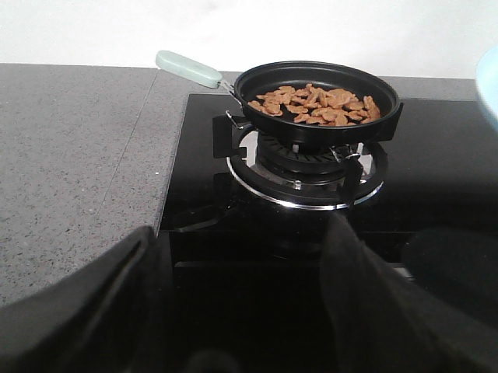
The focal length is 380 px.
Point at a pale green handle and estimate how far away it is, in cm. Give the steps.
Location: (175, 64)
Edges: (156, 56), (220, 81)
Size in the image = √((220 − 156)² + (81 − 56)²) = 69 px
Real size ≈ 6.3 cm
Distance = focal length × real size / size in the image = 380 × 6.3 / 69 = 34.7 cm
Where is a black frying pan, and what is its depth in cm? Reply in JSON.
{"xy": [261, 79], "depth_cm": 44.3}
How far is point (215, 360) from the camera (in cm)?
24.9
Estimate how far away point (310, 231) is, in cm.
34.6
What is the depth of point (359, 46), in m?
0.64
